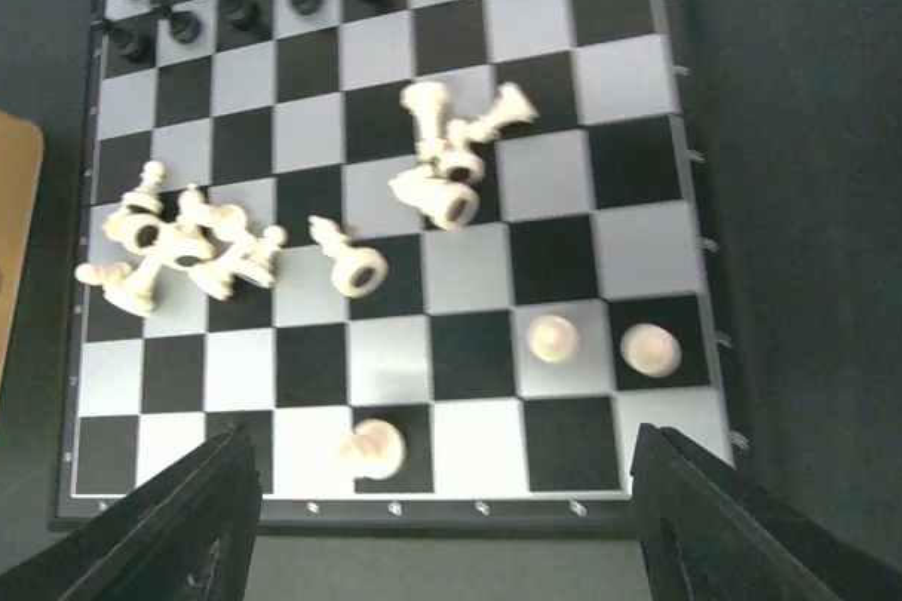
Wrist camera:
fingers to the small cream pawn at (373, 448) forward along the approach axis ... 8.2 cm
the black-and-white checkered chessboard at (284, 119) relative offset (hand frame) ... left 6.8 cm, then up 1.7 cm, then forward 17.6 cm
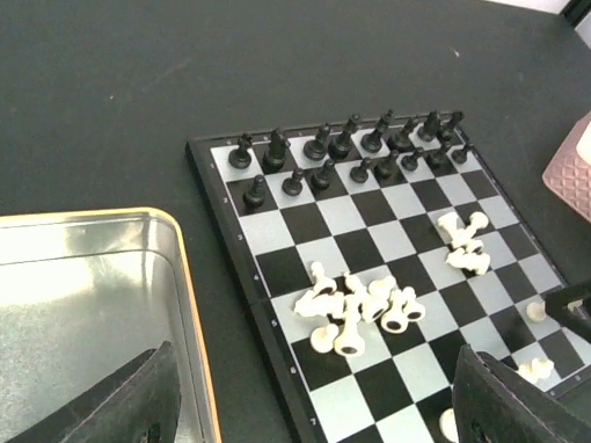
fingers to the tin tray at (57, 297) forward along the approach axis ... 14.8 cm
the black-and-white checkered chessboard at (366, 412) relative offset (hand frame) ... right 2.9 cm, then down 15.5 cm, then forward 12.7 cm
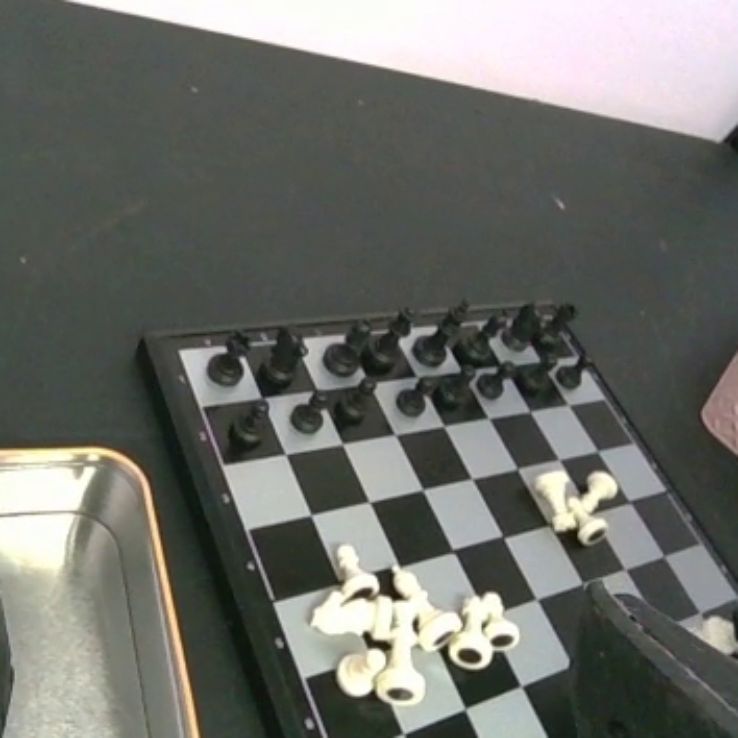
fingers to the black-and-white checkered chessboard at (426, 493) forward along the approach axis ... 25.4 cm
